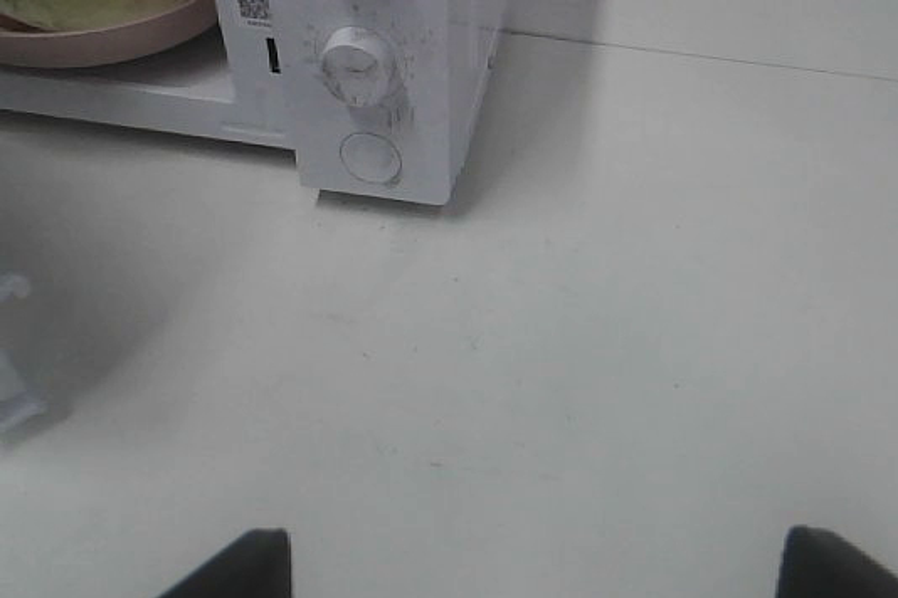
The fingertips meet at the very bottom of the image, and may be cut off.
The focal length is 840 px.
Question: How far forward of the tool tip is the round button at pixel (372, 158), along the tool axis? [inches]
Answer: 16.1 in.

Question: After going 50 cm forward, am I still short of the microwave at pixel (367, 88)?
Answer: No.

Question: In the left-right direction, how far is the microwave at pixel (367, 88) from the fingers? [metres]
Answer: 0.082 m to the left.

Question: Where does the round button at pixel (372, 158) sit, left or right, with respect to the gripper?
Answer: Left.

